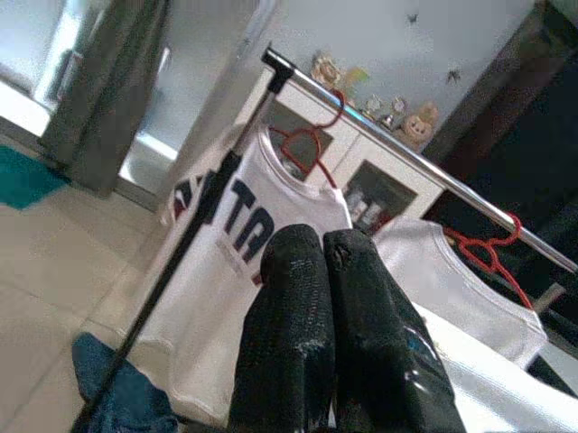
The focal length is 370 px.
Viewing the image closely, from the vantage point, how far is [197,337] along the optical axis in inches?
28.95

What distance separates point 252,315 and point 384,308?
2.4 cm

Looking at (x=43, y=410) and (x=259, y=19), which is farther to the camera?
(x=259, y=19)

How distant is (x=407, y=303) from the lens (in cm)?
7.2

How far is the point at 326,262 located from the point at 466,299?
2.422 ft

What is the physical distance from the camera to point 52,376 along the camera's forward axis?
89.1 cm

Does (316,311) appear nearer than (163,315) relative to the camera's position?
Yes

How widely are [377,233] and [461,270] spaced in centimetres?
18.6

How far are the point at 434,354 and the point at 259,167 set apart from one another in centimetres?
61.8

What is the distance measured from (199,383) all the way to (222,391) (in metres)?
0.053

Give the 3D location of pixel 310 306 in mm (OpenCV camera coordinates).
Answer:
(3, 15, 64)

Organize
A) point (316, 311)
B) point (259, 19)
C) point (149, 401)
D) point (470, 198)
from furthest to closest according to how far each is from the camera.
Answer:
point (259, 19)
point (149, 401)
point (470, 198)
point (316, 311)

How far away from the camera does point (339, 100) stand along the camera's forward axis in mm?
587

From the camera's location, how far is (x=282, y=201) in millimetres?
640

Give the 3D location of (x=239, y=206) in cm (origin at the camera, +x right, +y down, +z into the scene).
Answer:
(-9.5, -2.5, 68.8)

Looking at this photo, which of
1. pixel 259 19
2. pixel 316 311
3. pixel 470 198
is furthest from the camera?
pixel 259 19

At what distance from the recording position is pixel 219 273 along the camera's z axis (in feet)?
2.346

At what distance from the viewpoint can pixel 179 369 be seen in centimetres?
75.7

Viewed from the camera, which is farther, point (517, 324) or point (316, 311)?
point (517, 324)

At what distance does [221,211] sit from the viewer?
0.704 m

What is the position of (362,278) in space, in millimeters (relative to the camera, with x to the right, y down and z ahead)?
(14, 12, 73)

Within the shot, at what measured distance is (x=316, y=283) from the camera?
7.0cm

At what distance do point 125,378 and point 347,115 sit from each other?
84.2 cm
